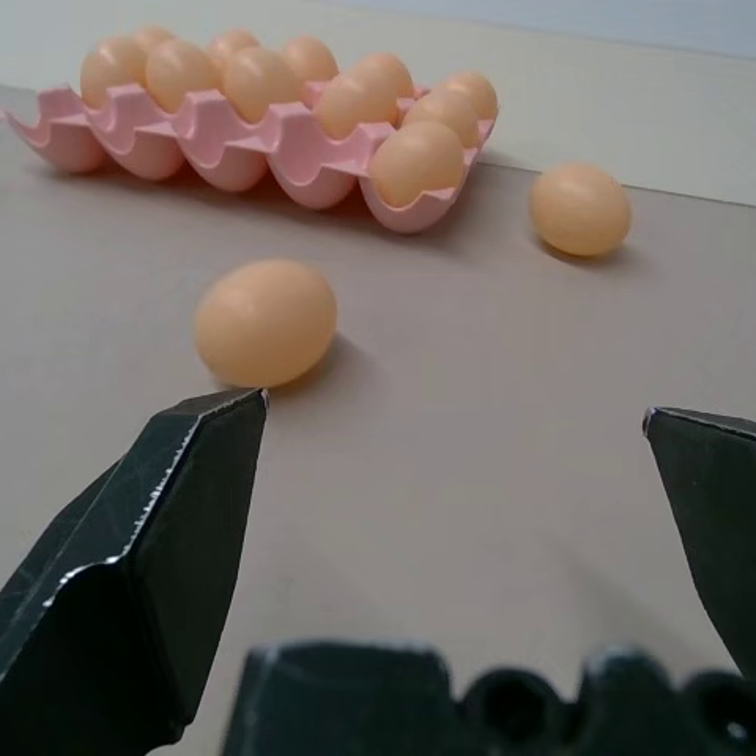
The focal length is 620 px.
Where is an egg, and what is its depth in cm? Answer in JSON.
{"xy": [265, 323], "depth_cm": 18.8}
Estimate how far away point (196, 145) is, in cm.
29.0
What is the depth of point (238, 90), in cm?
31.7
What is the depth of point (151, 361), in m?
0.211
